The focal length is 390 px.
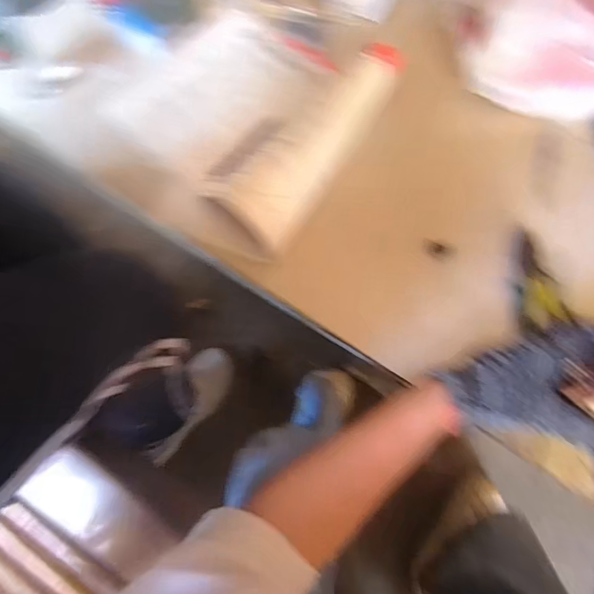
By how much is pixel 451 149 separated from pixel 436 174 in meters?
0.05

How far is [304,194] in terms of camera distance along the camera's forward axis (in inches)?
19.01

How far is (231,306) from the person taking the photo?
2.942 ft

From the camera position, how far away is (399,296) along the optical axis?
515mm

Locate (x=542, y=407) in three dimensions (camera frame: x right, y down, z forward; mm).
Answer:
(185, 83, 303)

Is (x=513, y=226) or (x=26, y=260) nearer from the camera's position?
(x=26, y=260)

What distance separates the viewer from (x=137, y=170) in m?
0.54

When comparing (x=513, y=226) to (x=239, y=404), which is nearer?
(x=513, y=226)

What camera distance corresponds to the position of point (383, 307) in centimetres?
51.5

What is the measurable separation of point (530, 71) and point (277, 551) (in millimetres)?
687

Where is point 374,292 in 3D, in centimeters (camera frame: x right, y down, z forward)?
(10.3, -0.6, 52.1)

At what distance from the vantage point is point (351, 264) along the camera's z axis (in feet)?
1.74

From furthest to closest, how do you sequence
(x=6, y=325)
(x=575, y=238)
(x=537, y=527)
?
1. (x=537, y=527)
2. (x=575, y=238)
3. (x=6, y=325)

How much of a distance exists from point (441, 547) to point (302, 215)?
62.8cm

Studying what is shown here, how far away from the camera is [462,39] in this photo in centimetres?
57.1

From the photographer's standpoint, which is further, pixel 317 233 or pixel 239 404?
pixel 239 404

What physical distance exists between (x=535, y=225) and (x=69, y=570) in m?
0.77

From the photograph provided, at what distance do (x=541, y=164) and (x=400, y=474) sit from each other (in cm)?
48.2

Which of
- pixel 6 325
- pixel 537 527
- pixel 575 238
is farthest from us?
pixel 537 527

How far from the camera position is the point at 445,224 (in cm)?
53.8

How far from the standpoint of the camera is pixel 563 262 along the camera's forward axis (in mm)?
502

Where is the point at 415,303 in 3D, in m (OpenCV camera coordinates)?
(0.152, 0.008, 0.509)

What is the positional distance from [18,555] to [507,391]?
2.111ft
